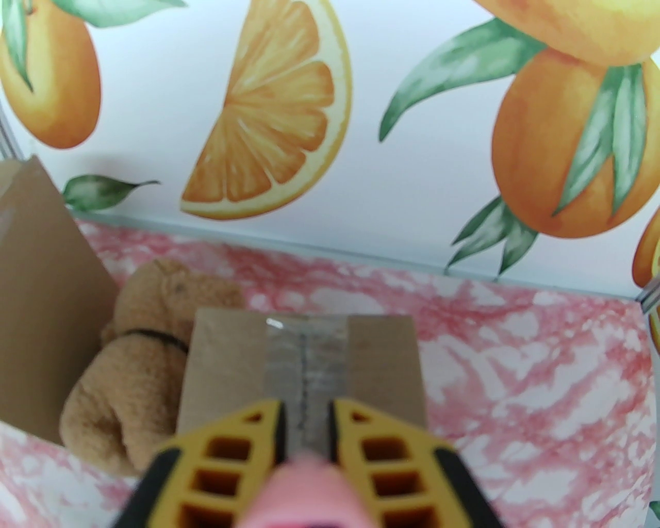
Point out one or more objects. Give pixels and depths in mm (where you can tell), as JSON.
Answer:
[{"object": "smooth pink-marbled table", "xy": [515, 371], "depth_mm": 322}, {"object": "taped box", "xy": [227, 361]}, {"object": "fuzzy tan plush toy", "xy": [124, 392], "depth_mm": 210}]

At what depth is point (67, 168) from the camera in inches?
17.96

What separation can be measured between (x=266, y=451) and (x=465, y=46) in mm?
303

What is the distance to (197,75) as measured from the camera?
30.5cm

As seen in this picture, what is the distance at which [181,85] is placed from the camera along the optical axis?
0.32 meters

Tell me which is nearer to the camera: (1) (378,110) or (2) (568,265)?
(1) (378,110)

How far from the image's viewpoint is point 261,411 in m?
0.08

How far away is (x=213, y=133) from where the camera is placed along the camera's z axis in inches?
14.15

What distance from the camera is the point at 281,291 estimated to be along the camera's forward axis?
1.330 ft

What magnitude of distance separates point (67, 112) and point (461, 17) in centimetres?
49.6

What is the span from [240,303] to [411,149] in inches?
8.63

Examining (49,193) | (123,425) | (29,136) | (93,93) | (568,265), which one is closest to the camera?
(123,425)

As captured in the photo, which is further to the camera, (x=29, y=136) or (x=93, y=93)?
(x=29, y=136)

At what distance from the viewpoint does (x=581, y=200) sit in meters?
0.30

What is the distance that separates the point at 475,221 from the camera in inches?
14.52

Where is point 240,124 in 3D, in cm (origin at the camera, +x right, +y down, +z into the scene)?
(-7.3, -13.1, 34.4)

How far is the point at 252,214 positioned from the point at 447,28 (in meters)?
0.33

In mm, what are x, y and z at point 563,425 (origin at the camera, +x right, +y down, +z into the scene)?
(300, 210, 267)
